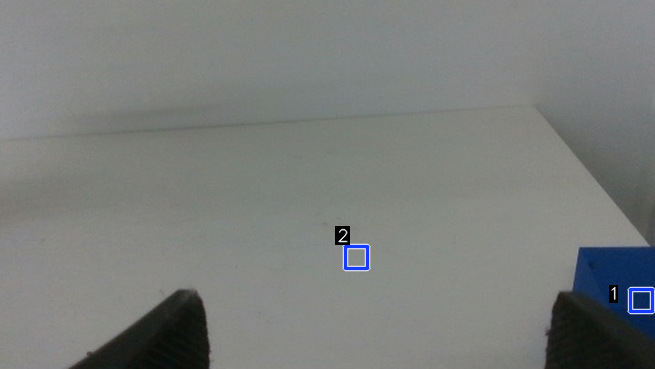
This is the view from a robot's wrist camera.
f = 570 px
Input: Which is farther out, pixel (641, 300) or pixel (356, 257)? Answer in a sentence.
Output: Between pixel (641, 300) and pixel (356, 257), the more distant from the lens is pixel (356, 257).
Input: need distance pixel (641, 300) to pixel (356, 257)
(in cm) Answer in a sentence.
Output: In the real scene, pixel (641, 300) and pixel (356, 257) are separated by 19.4 cm, point to point.
